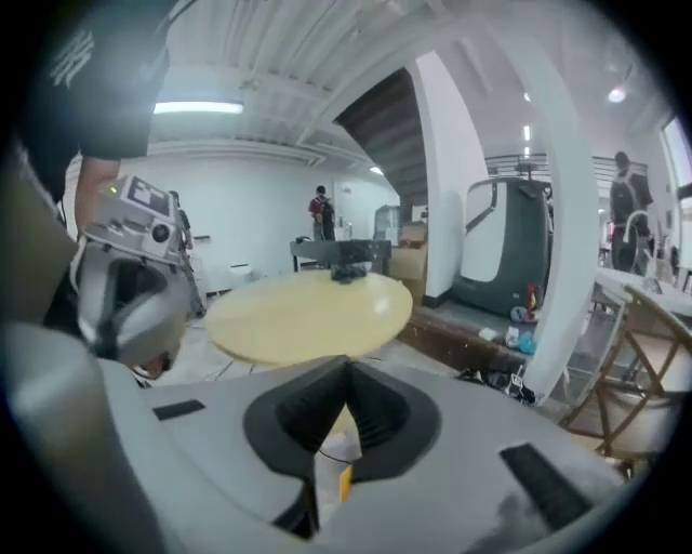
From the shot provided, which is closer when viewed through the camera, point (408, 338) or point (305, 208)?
point (408, 338)

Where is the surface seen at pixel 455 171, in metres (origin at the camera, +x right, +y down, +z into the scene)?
(1.065, -1.029, 1.257)

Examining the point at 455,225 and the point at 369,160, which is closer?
the point at 455,225

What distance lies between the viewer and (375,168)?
343.7 centimetres

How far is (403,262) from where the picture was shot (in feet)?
4.43

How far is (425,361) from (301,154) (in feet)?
11.77

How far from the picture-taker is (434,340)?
104.7 centimetres

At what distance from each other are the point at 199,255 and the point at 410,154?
376.8 centimetres

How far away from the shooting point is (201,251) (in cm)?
228.4

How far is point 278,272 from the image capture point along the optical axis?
3.18m

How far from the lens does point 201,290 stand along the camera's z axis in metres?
2.28

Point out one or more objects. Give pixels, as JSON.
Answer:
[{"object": "round pale-wood table", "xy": [308, 314]}]

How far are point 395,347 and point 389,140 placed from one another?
2.72m

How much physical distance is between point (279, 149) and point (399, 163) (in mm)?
2058

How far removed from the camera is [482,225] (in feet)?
3.43

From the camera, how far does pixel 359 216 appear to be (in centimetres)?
418.0

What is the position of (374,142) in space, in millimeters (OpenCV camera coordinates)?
(457, -2106, 2123)
